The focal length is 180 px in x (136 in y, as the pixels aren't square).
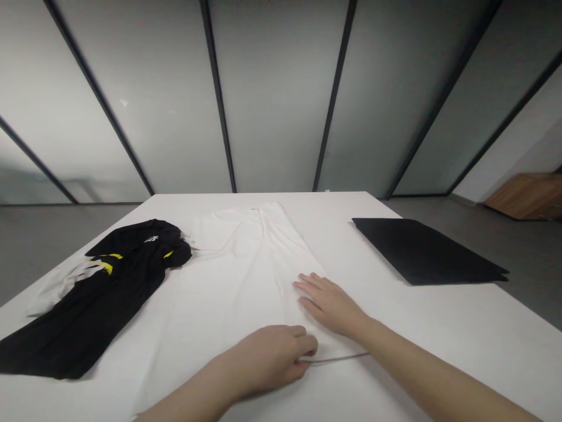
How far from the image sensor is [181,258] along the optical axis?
51.6 cm

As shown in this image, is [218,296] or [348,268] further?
[348,268]

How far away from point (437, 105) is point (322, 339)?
2604mm

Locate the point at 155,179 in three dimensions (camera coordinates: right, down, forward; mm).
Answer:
(-1542, -504, 2134)

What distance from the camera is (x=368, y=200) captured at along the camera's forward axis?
0.953 meters

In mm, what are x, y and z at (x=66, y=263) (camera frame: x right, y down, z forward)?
(-641, 208, 501)

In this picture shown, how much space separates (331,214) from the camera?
807 mm

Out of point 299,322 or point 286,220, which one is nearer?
point 299,322

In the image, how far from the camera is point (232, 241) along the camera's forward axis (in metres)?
0.630

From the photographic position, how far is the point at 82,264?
1.617 feet

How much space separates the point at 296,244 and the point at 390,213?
20.31 inches

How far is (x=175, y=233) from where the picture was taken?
2.082ft

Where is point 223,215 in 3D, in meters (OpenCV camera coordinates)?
(-0.251, 0.028, 0.778)

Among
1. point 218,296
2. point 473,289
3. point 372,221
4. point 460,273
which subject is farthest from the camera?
point 372,221

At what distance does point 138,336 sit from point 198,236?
0.373 meters

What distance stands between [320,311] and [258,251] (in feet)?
0.901

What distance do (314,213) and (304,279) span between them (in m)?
0.405

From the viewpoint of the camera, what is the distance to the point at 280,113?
5.637 feet

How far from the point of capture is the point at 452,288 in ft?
1.621

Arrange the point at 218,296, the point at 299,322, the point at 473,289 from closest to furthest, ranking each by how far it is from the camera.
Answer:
1. the point at 299,322
2. the point at 218,296
3. the point at 473,289

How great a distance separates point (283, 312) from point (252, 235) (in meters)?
0.330

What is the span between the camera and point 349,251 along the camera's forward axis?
0.606 m

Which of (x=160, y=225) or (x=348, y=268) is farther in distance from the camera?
(x=160, y=225)
